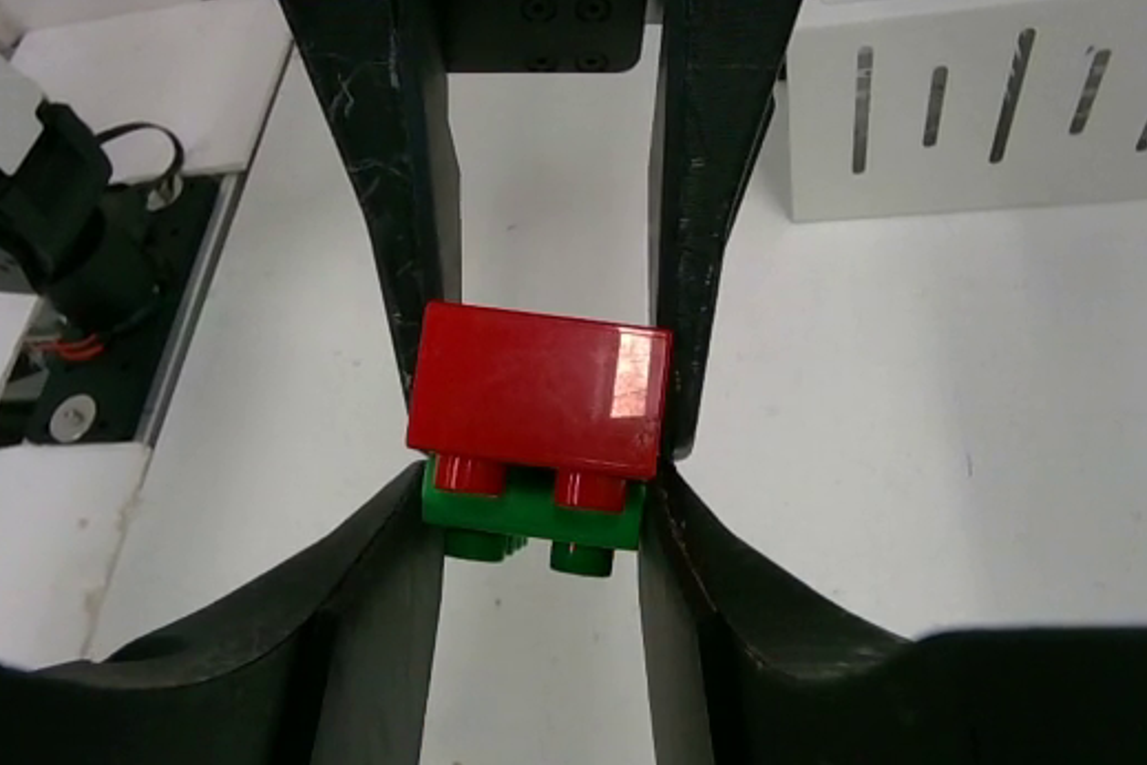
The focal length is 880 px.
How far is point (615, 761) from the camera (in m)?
0.35
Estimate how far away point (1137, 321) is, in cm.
39.1
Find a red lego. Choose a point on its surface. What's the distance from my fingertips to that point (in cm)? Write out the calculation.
Where the fingertips would meet: pixel (542, 479), depth ≈ 14.9 cm
Red lego: pixel (560, 394), depth ≈ 11.3 cm
Forward = object depth - fingertip depth = 11.3 - 14.9 = -3.6 cm
Right of the fingertips ≈ 0.4 cm
Down from the fingertips ≈ -1.6 cm
Total distance = √(forward² + right² + down²) = √((-3.6)² + 0.4² + (-1.6)²) = 4.0 cm
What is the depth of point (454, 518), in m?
0.12
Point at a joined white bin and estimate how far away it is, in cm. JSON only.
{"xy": [1037, 27], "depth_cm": 34.1}
